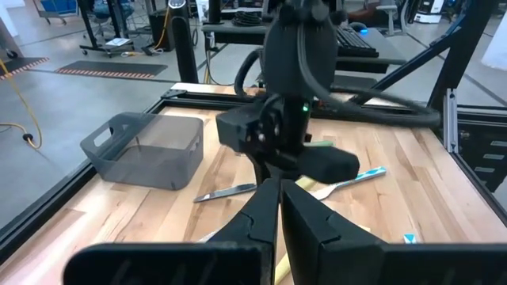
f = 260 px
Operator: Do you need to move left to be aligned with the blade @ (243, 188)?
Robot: Yes.
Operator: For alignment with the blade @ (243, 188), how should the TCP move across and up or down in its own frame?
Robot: Left by 0.033 m, down by 0.179 m.
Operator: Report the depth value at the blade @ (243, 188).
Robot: 0.467 m.
